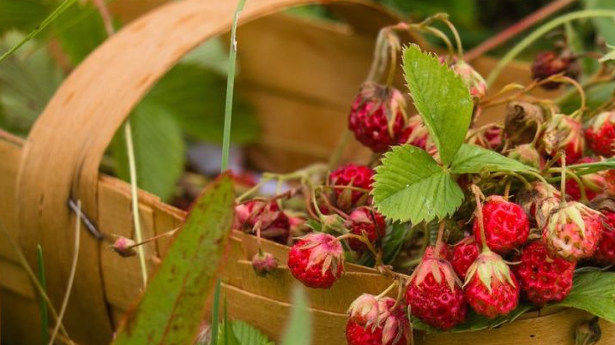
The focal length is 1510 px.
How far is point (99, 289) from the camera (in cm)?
37.7
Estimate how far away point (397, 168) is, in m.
0.32
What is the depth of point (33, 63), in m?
0.46
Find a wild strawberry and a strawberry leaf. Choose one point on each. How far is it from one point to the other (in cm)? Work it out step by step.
Wild strawberry: pixel (437, 292), depth ≈ 31.2 cm
Strawberry leaf: pixel (438, 100), depth ≈ 32.1 cm
Difference in the image plane ≈ 4.0 cm
Depth difference = 32.1 - 31.2 = 0.9 cm
Total distance = √(difference in the image plane² + depth difference²) = √(4.0² + 0.9²) = 4.1 cm
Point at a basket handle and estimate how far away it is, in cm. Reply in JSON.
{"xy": [104, 115], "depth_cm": 36.7}
